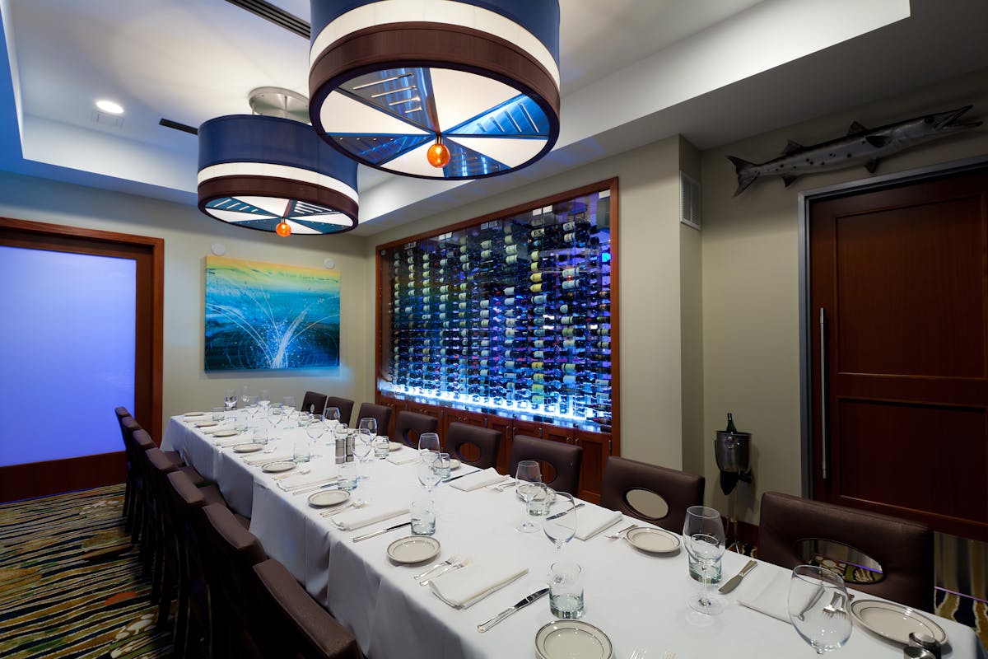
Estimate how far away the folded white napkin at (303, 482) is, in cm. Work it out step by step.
Edges: (277, 485), (337, 474)
Physical span ≈ 27.3 cm
Apparent span = √((337 - 277)² + (485 - 474)²) = 61 px
Focal length ≈ 450 px
Depth = focal length × physical span / apparent span = 450 × 27.3 / 61 = 201.4 cm
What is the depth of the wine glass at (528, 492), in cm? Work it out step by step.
Edges: (528, 460), (532, 532)
Physical span ≈ 25.4 cm
Apparent span = √((532 - 528)² + (532 - 460)²) = 72 px
Depth = focal length × physical span / apparent span = 450 × 25.4 / 72 = 158.8 cm
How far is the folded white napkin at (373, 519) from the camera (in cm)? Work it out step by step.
Edges: (338, 528), (410, 511)
Physical span ≈ 26.5 cm
Apparent span = √((410 - 338)² + (528 - 511)²) = 74 px
Depth = focal length × physical span / apparent span = 450 × 26.5 / 74 = 161.1 cm
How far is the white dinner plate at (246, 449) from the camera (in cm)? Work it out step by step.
Edges: (233, 450), (264, 446)
Physical span ≈ 17.9 cm
Apparent span = √((264 - 233)² + (450 - 446)²) = 31 px
Depth = focal length × physical span / apparent span = 450 × 17.9 / 31 = 259.8 cm
